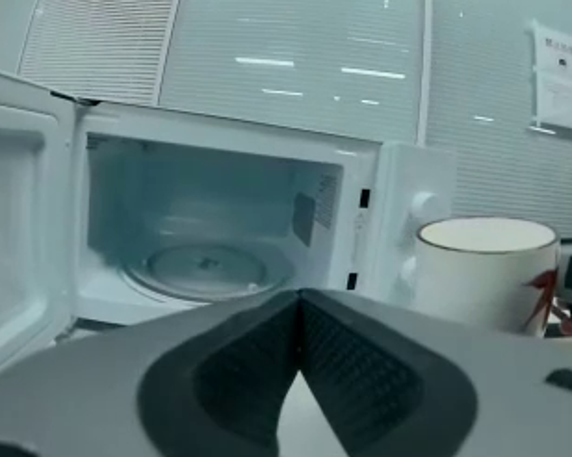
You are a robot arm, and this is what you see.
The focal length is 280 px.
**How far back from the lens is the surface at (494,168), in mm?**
937 mm

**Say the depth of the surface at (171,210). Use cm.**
51.7 cm

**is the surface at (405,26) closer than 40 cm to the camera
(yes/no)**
no

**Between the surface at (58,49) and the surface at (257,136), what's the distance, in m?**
1.640 m

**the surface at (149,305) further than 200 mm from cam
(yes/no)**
yes

